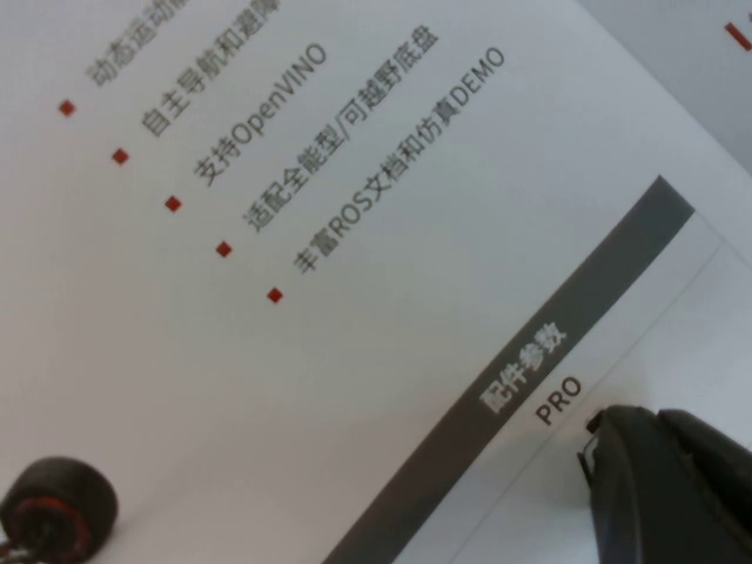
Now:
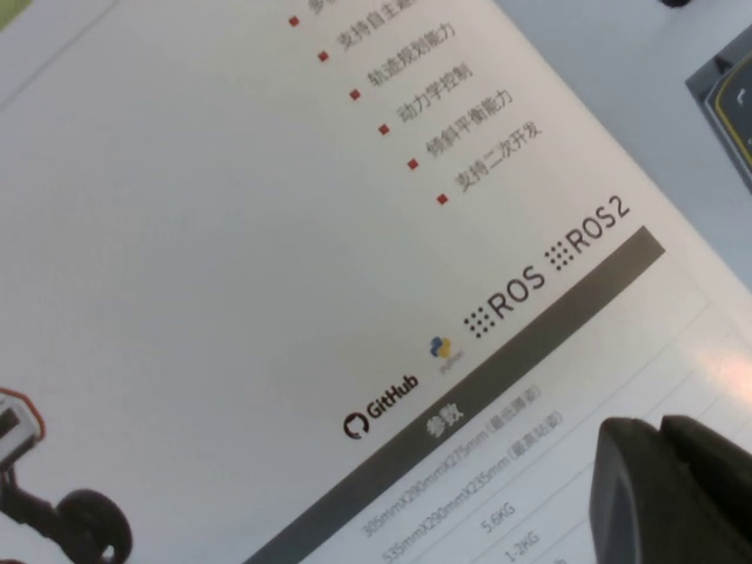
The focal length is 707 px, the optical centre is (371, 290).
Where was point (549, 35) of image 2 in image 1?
out of view
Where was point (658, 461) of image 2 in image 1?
on the gripper
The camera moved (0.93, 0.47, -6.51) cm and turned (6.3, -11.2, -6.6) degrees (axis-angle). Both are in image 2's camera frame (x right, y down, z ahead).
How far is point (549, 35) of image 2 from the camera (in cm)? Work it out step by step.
Match in image 1: out of view, so can't triangulate
Depth by eye ≈ 19.6 cm
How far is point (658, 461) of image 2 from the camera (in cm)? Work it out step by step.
Match in image 1: it moves with the camera, so can't triangulate
Depth by eye ≈ 9.4 cm
